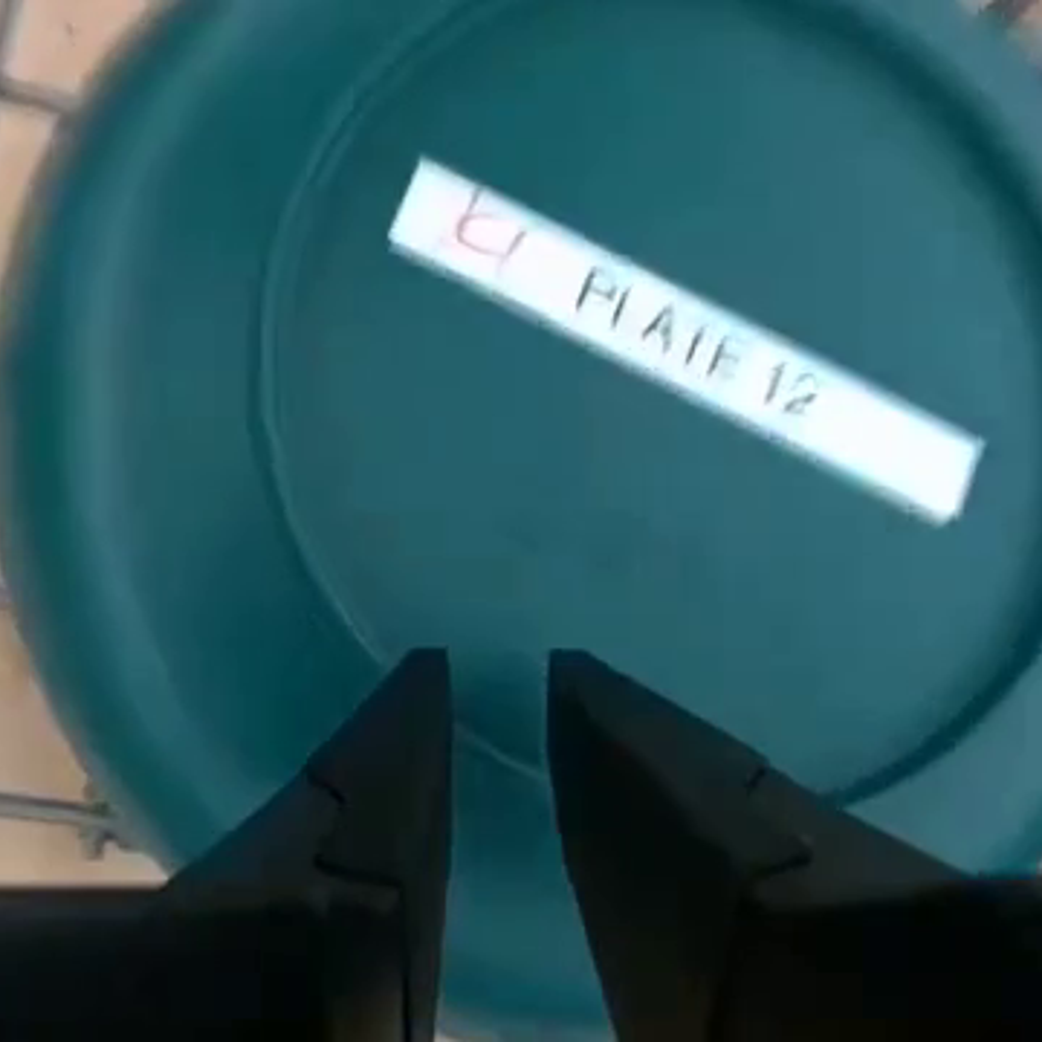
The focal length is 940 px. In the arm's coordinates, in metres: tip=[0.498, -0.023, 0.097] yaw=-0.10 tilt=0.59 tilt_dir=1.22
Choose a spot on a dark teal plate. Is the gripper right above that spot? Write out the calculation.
Dark teal plate: at (363, 447)
Spot straight below the gripper: (463, 691)
Offset right in the picture ≈ -0.013 m
Offset up in the picture ≈ 0.034 m
Picture right, in the arm's axes = (cos(yaw), sin(yaw)) = (cos(-0.10), sin(-0.10)) = (0.995, -0.100)
Picture up, in the arm's axes = (-sin(yaw), cos(yaw)) = (0.100, 0.995)
Move = offset right * picture right + offset up * picture up = -0.013 * (0.995, -0.100) + 0.034 * (0.100, 0.995) = (-0.010, 0.035) m
Target = tip + move = (0.498, -0.023) + (-0.010, 0.035) = (0.488, 0.012) m
Length of the move = sqrt((-0.010)^2 + 0.035^2) = 0.036 m
Lined up (within 0.02 m)? 0.036 >= 0.02, so no
